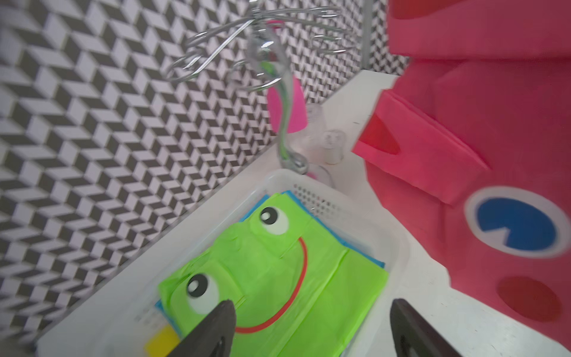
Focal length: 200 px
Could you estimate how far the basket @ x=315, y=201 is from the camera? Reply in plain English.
Somewhere near 351 mm.
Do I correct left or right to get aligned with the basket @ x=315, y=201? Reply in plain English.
Looks like right.
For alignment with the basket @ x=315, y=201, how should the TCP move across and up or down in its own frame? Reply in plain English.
It's 36 mm to the right and 95 mm down in the gripper's frame.
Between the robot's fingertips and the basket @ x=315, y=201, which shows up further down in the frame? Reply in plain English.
The robot's fingertips are further down in the frame.
